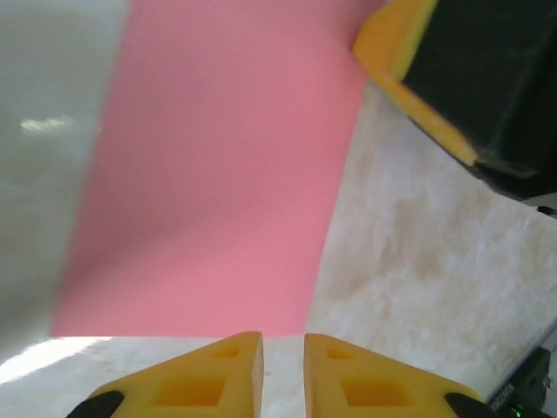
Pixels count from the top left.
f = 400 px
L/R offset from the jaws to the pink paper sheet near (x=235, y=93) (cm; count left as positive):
1.6
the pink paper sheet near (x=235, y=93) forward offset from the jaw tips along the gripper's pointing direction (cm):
6.3
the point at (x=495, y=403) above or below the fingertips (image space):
below
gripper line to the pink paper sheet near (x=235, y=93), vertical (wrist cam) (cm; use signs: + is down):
-4.9
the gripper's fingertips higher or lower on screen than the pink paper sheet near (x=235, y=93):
lower
